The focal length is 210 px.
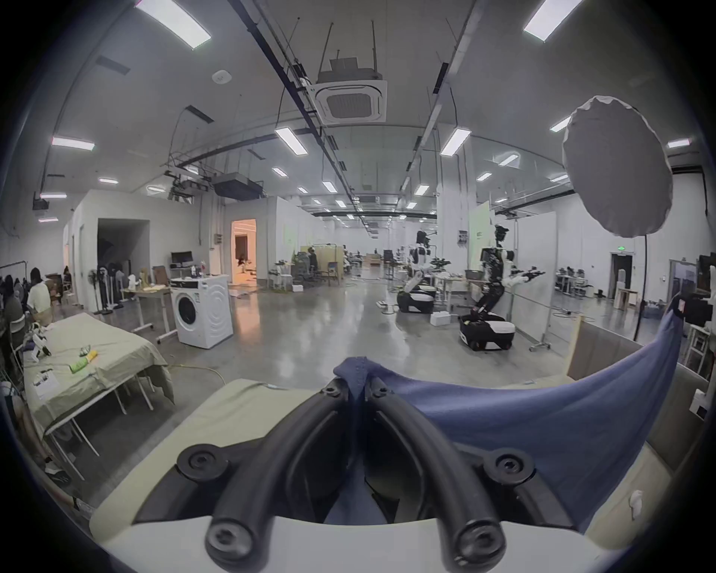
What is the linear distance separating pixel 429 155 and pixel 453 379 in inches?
245.16

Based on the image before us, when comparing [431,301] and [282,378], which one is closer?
[282,378]

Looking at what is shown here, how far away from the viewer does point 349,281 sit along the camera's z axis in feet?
23.04

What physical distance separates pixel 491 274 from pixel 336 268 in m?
5.11

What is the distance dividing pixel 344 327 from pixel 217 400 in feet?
8.26

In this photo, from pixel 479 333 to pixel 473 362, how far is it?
38.0 cm

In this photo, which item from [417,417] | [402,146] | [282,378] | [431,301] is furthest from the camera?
[402,146]

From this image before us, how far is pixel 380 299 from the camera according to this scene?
495.9 centimetres

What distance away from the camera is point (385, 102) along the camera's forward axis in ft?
7.28

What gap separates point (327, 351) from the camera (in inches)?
95.94

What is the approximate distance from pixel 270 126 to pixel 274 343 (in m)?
4.45

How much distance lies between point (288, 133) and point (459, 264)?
16.999ft

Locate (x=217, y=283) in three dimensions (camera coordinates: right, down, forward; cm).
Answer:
(-174.9, -5.0, 227.5)

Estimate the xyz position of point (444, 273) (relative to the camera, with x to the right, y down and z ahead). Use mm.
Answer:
(1638, -274, 3797)

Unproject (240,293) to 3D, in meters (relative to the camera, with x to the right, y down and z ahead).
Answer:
(-3.266, 0.169, 5.317)

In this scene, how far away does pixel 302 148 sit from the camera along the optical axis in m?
3.85

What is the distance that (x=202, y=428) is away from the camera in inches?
22.11

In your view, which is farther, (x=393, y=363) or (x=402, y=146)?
(x=402, y=146)

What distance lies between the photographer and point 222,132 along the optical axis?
11.046 ft

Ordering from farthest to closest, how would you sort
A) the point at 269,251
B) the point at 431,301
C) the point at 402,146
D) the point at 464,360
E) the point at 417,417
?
the point at 269,251
the point at 402,146
the point at 431,301
the point at 464,360
the point at 417,417

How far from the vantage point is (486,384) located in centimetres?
161.7

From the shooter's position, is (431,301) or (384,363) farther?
(431,301)

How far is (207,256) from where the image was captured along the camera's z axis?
5.73 m
